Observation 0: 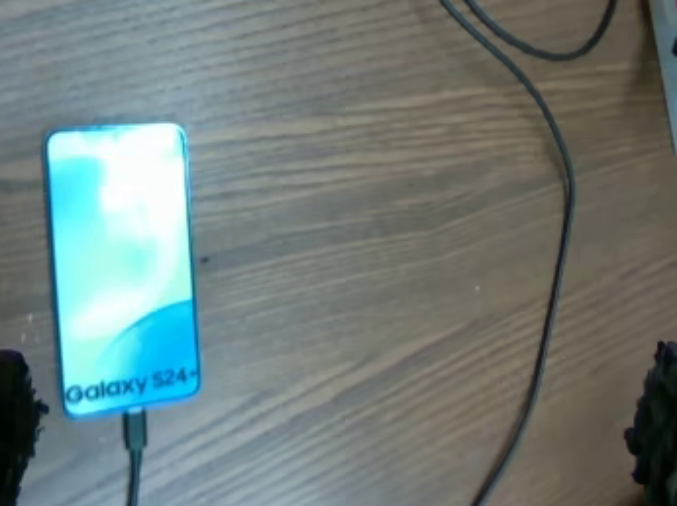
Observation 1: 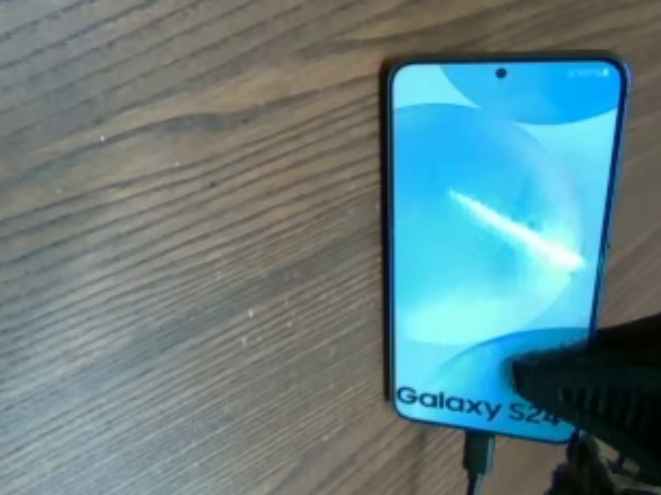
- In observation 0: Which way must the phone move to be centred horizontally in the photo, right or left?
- right
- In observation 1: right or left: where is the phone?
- right
